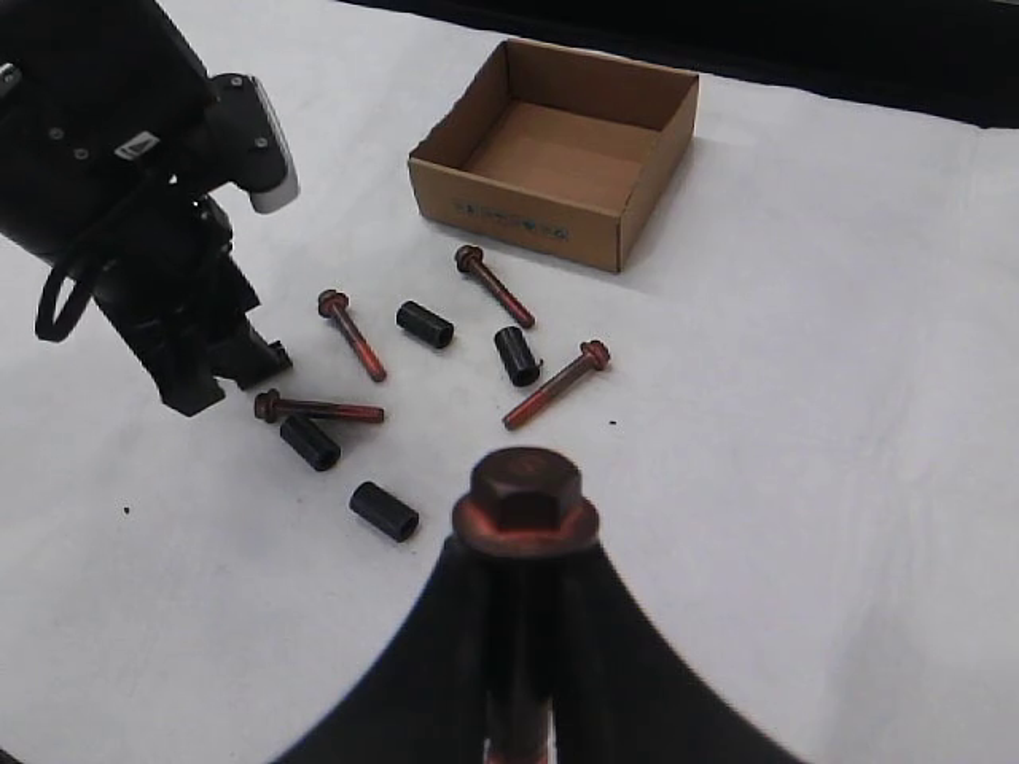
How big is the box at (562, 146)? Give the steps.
Real size ≈ 15.5 cm
Edge pixels: (448, 114), (669, 177)
Size in the image = √((669 − 448)² + (177 − 114)²) = 230 px
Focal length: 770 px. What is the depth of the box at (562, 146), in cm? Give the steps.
Depth = focal length × real size / size in the image = 770 × 15.5 / 230 = 51.9 cm
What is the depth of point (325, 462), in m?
0.429
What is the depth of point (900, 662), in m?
0.347
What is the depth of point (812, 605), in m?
0.365
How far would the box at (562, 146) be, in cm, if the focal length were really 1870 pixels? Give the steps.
Depth = focal length × real size / size in the image = 1870 × 15.5 / 230 = 126.0 cm
